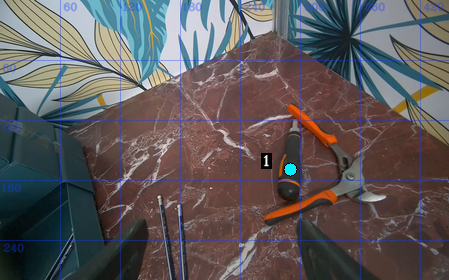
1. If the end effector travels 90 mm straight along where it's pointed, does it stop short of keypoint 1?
Yes.
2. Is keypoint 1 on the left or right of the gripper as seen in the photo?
Right.
